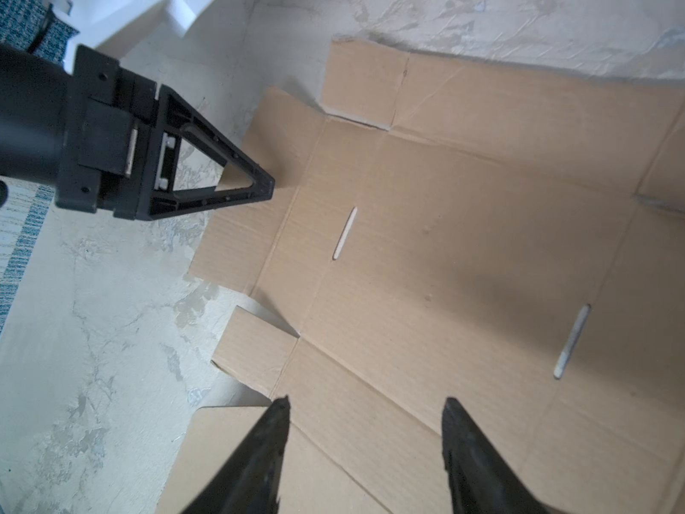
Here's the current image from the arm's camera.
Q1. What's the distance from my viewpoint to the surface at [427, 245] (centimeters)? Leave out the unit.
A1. 18.2

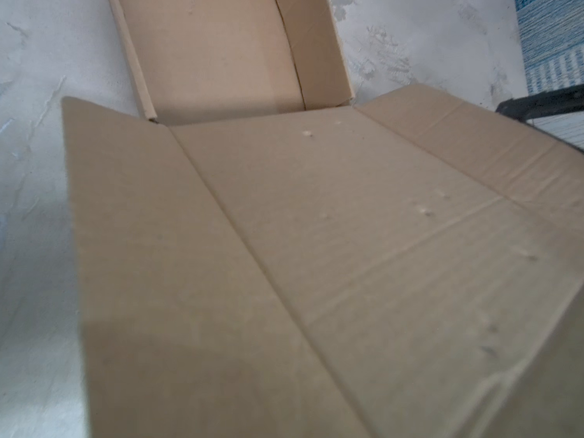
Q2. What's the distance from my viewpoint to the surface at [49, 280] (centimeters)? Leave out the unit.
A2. 13.5

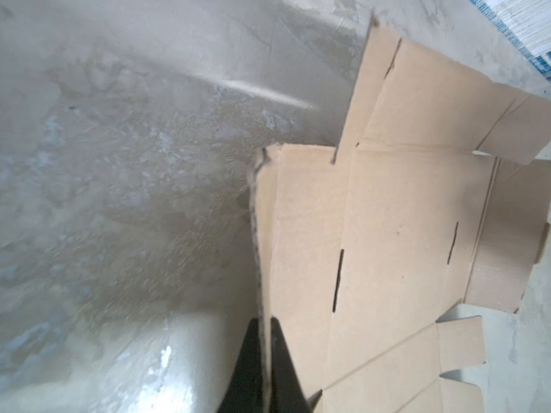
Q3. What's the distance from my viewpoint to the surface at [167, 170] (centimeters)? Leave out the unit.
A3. 11.7

